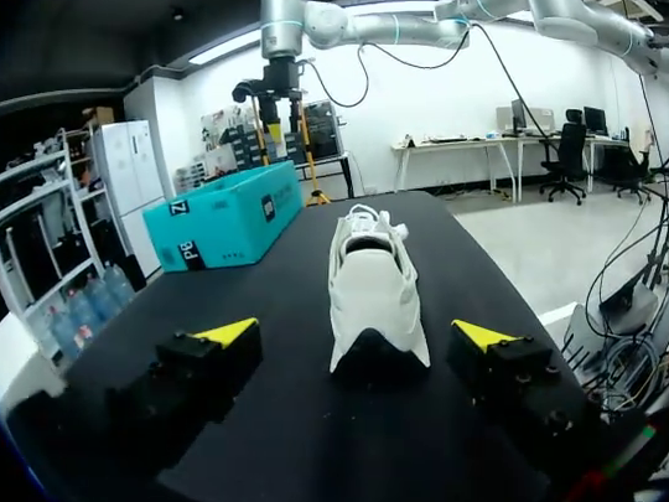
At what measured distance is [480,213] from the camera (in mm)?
2381

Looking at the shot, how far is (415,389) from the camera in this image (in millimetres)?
193

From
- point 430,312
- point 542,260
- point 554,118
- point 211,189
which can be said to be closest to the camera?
point 430,312

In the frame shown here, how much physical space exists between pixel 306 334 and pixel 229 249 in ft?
0.936

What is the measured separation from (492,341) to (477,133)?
3469mm

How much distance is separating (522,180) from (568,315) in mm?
2585

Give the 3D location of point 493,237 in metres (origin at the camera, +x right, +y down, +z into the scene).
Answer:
(1.334, -0.097, 1.902)

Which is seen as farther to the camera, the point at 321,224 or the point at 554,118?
the point at 554,118

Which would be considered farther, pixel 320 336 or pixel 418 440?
pixel 320 336

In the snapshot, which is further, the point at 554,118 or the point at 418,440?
the point at 554,118

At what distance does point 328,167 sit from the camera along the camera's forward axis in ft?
10.386

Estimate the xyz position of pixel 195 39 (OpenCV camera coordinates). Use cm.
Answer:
(-199.0, -281.0, 227.5)

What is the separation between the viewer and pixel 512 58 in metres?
2.083

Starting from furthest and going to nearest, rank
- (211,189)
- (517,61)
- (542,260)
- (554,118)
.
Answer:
1. (554,118)
2. (517,61)
3. (542,260)
4. (211,189)

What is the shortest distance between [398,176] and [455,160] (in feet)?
2.708

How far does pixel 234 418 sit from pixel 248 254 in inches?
13.52

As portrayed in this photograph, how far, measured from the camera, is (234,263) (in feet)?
1.665

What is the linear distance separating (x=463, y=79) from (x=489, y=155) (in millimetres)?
1055

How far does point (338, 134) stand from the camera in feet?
8.782

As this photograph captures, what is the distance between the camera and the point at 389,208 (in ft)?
2.156

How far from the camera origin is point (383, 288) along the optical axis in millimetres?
189

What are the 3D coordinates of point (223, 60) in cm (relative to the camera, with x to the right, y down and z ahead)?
(-160.5, -259.0, 265.8)

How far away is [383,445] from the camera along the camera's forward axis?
15.3 centimetres
